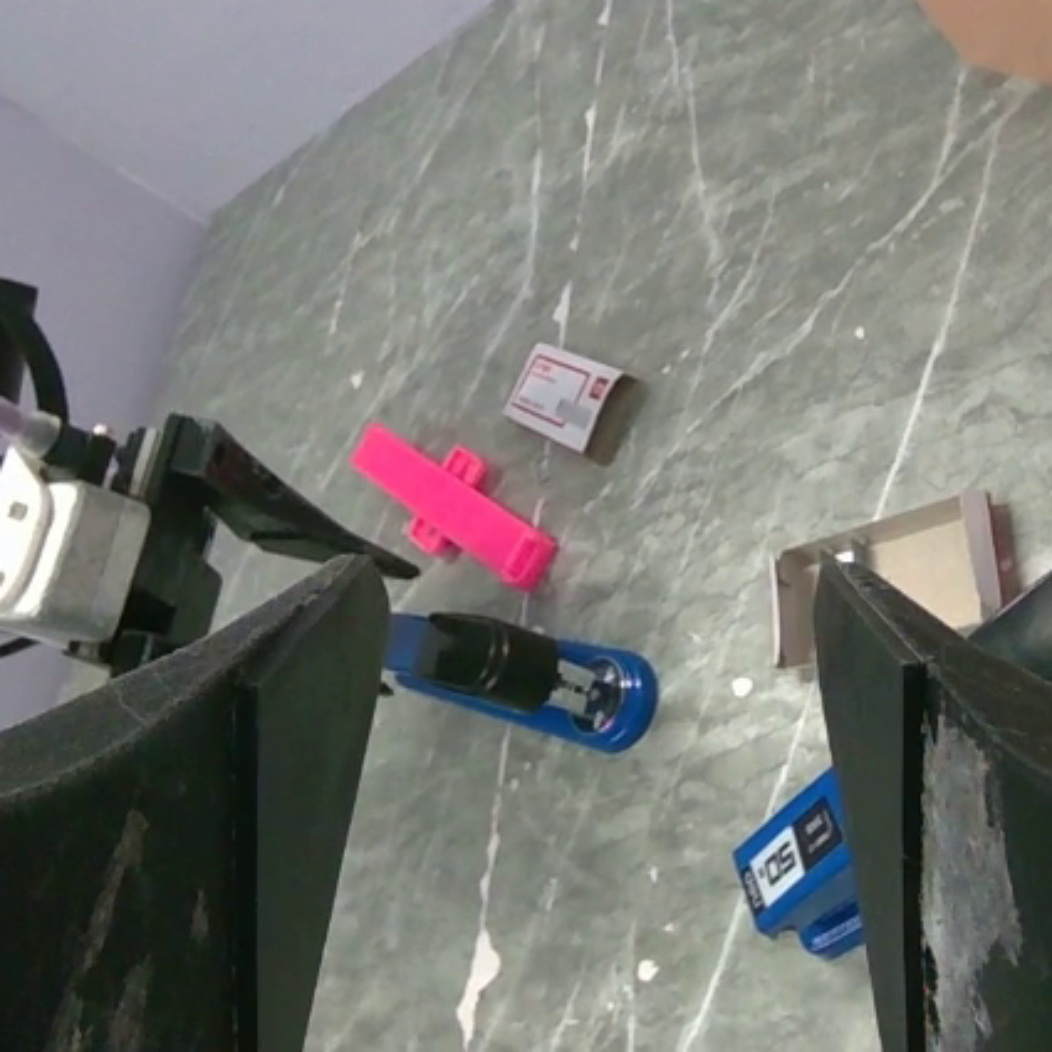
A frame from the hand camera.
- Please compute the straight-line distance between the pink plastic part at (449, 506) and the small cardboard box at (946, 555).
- 24.1 cm.
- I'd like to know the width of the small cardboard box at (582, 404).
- 3.7 cm.
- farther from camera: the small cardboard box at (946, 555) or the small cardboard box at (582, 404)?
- The small cardboard box at (582, 404).
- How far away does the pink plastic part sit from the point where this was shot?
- 48.7 cm.
